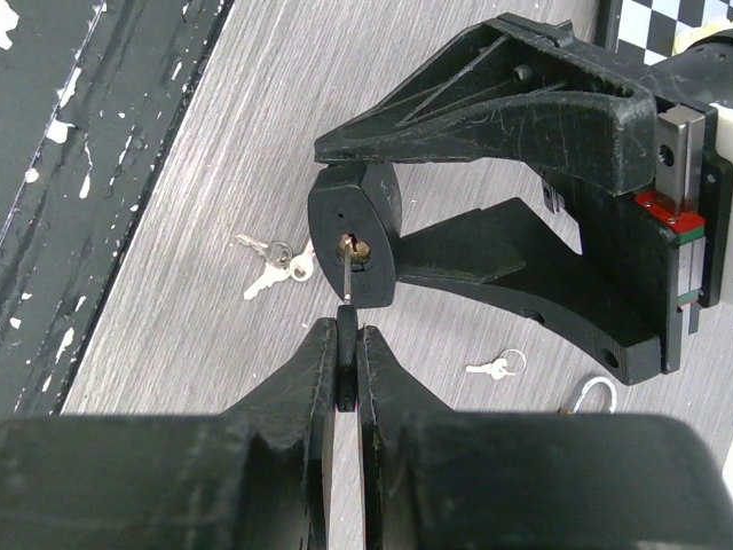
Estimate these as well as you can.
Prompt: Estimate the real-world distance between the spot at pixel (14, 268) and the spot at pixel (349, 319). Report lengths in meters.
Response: Straight line: 0.246 meters.

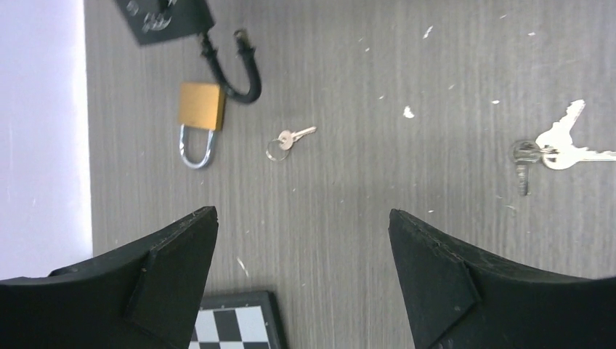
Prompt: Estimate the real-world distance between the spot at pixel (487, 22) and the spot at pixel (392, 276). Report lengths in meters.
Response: Straight line: 0.215 meters.

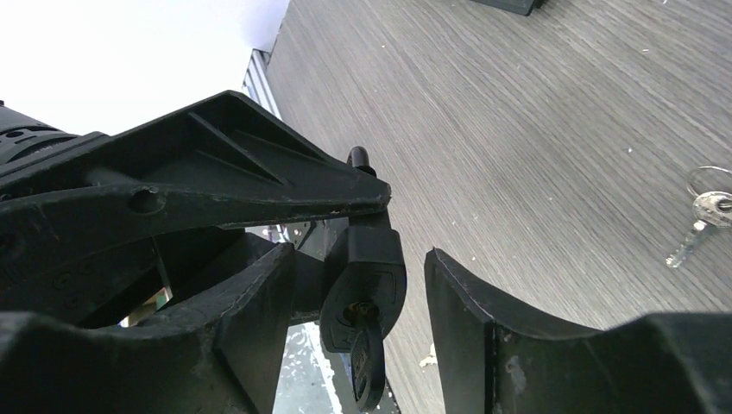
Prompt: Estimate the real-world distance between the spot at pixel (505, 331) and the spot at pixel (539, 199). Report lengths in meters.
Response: Straight line: 0.212 meters.

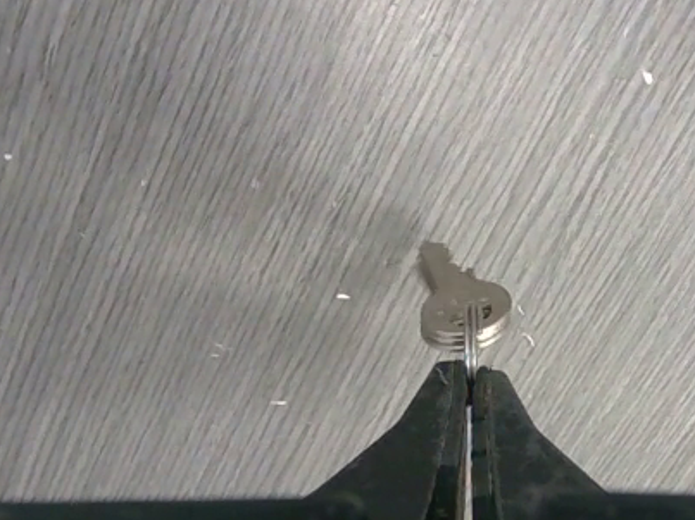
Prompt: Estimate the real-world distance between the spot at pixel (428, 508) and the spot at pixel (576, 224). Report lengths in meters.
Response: Straight line: 0.136 meters.

